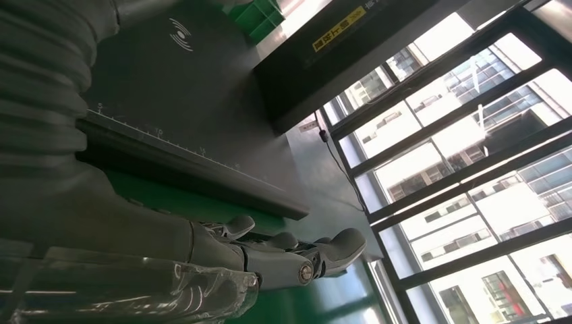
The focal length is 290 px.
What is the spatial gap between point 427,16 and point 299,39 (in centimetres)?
18.5

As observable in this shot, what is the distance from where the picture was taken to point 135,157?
22.0cm

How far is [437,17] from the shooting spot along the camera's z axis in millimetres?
357

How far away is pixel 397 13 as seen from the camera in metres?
0.371

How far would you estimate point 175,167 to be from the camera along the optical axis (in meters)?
0.245

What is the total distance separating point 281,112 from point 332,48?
0.384ft

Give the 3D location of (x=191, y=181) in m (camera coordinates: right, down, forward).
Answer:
(-0.085, 0.014, 0.263)

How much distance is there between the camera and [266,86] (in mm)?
475

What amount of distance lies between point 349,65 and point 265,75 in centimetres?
14.9

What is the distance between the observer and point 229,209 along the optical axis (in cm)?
30.7

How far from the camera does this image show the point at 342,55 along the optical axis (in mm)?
405

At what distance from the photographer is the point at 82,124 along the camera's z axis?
0.618 feet

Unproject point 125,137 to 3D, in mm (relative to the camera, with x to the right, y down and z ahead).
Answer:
(-117, -21, 213)

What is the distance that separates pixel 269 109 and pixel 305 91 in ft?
0.211

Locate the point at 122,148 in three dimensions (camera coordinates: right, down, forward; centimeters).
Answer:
(-11.8, -1.3, 21.0)

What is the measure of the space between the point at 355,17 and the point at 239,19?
0.267 metres

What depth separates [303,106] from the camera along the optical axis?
16.92 inches

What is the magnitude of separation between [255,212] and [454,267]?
2.144m
